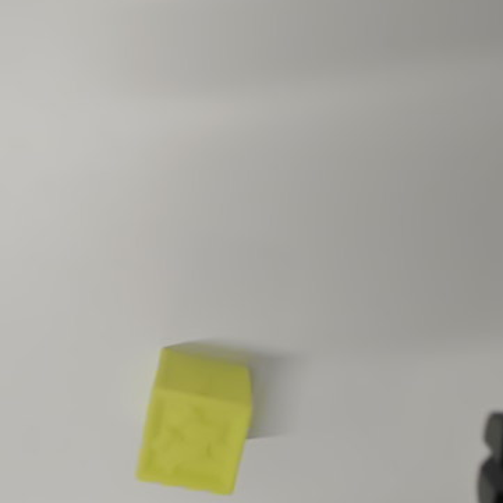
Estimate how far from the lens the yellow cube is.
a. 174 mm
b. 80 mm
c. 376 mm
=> c
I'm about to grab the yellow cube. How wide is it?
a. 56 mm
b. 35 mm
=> a
